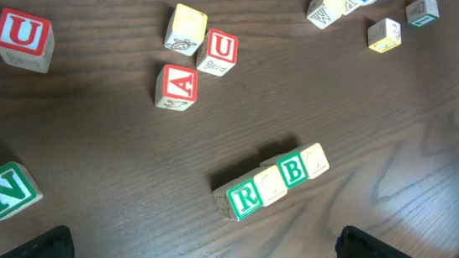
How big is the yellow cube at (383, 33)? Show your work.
True size ≈ 3.9 cm
Endpoints: (378, 23), (390, 48)
Size in pixels = √((390 − 378)² + (48 − 23)²) = 28 px
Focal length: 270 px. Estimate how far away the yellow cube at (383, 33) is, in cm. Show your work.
Depth = focal length × true size / size in pixels = 270 × 3.9 / 28 = 37.6 cm
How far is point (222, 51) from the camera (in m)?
0.256
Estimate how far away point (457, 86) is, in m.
0.472
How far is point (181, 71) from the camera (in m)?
0.236
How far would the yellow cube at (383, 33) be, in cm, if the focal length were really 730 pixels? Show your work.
Depth = focal length × true size / size in pixels = 730 × 3.9 / 28 = 101.7 cm
